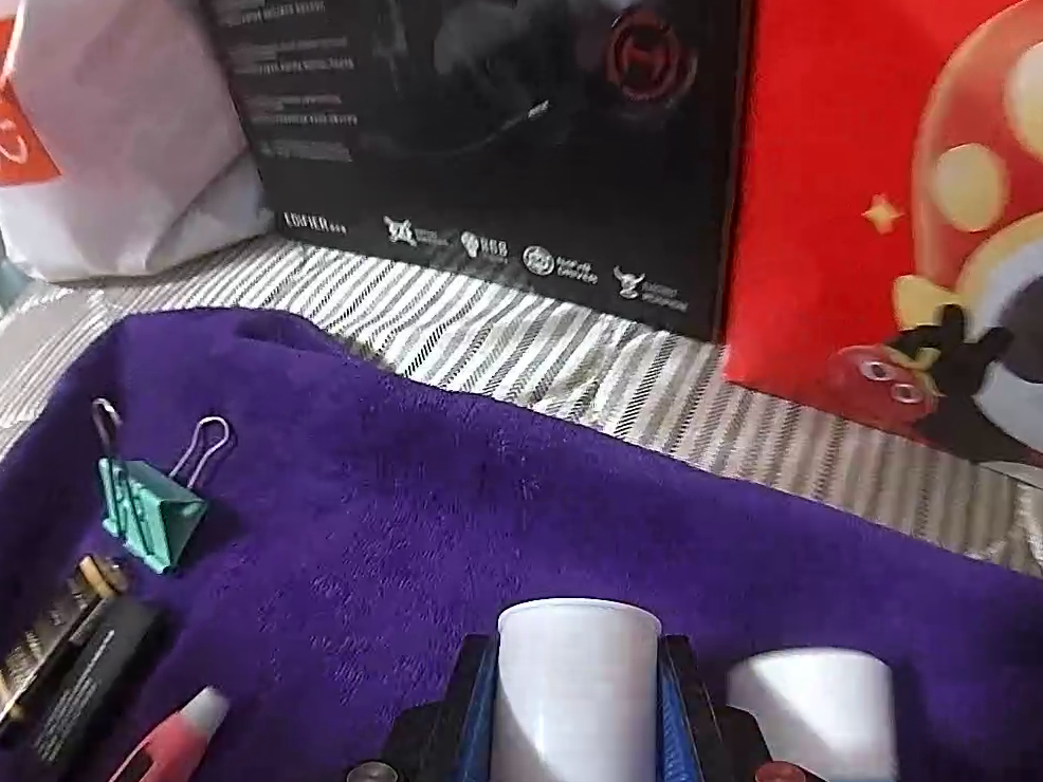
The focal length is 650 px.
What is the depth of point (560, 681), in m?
0.100
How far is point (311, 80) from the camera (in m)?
0.189
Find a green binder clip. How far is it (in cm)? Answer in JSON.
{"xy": [153, 516], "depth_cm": 16.6}
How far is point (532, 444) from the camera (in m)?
0.153
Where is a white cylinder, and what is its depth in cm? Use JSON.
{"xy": [577, 664], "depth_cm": 10.1}
